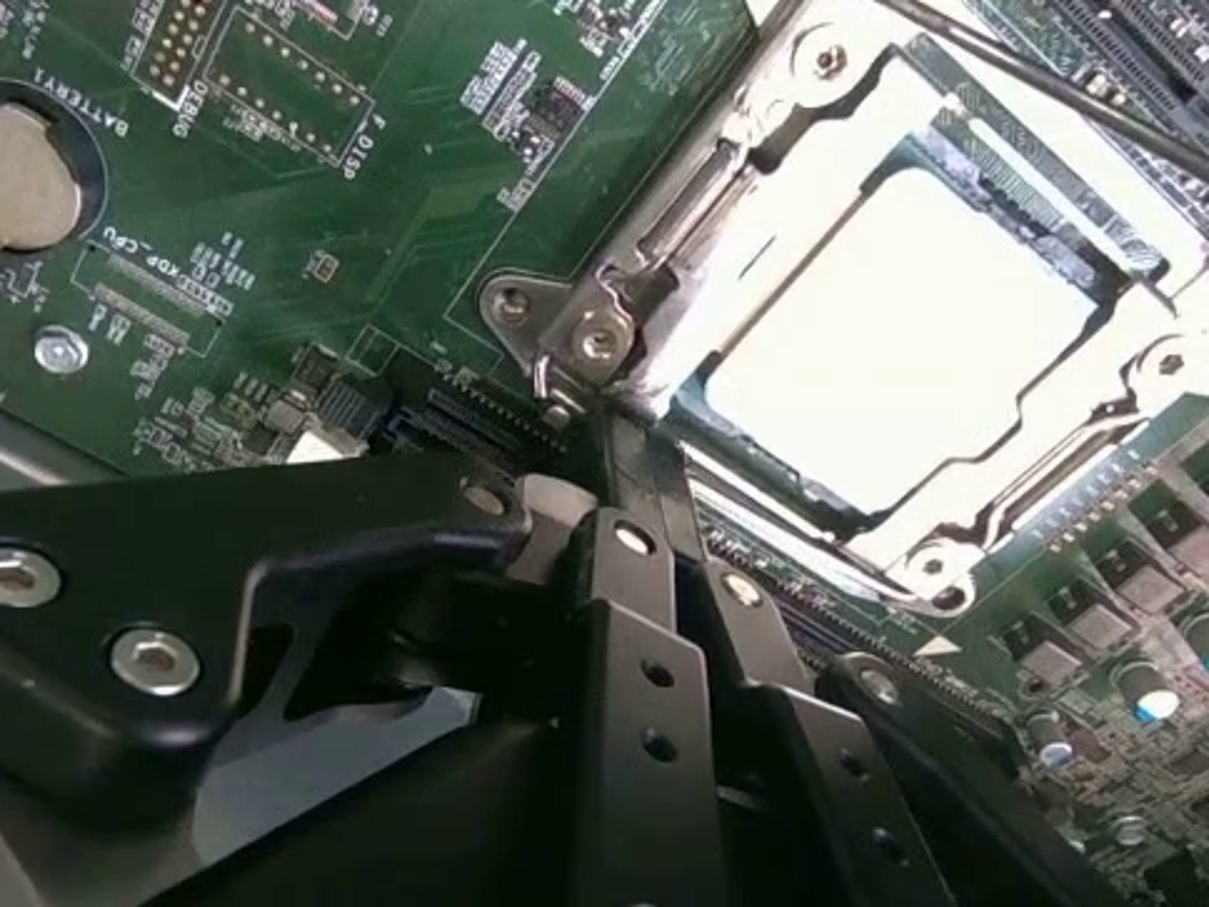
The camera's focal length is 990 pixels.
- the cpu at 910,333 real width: 1.7 inches
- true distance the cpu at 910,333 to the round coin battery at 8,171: 5.0 inches
